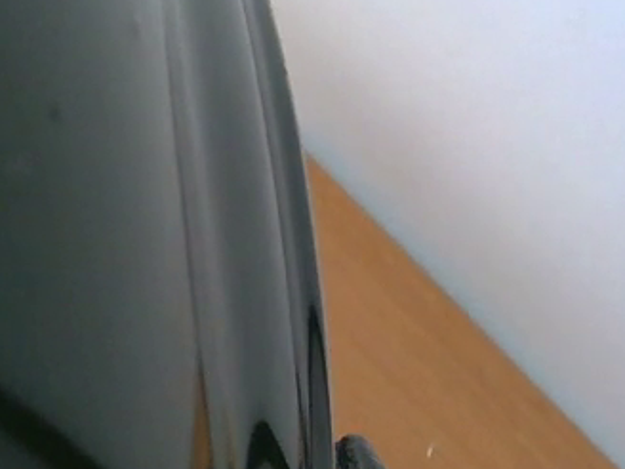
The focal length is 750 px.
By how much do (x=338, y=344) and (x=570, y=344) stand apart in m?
0.202

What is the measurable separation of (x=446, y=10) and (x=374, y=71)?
3.09 inches

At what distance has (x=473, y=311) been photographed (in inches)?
26.11

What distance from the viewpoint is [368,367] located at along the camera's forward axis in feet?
1.885

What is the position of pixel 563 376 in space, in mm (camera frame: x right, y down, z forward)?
(212, 120, 655)

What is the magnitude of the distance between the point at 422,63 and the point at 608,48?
0.421ft

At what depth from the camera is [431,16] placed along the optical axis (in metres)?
0.527

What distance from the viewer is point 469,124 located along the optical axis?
1.847 feet

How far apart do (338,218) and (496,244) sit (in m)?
0.129

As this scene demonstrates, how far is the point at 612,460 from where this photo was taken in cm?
67.4

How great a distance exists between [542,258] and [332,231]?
16.5cm

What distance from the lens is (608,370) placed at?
0.628 meters

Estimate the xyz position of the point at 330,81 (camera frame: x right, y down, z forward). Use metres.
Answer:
(0.014, -0.124, 0.602)

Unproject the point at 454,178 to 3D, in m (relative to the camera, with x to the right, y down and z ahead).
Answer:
(0.111, -0.045, 0.596)

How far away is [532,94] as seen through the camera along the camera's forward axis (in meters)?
0.525

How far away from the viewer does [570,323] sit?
0.619 m

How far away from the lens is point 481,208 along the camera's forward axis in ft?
1.970
